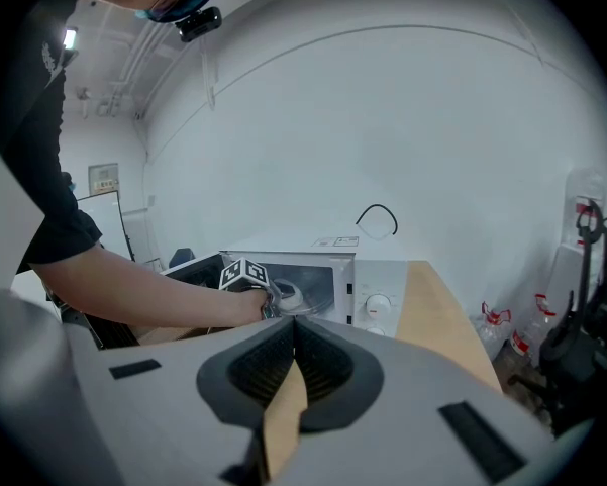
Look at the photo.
Q1. I'm wondering how far the surface at (394, 206) is from the surface at (411, 135).
A1. Approximately 34.2 cm

Q2. What is the distance between the camera and the surface at (394, 206)?
A2. Approximately 64.5 cm

Q3. How far does the camera sit from the surface at (277, 183)?
A3. Approximately 82.4 cm

Q4. Find the distance between the surface at (433, 288) and the surface at (312, 196).
A4. Approximately 67.1 cm

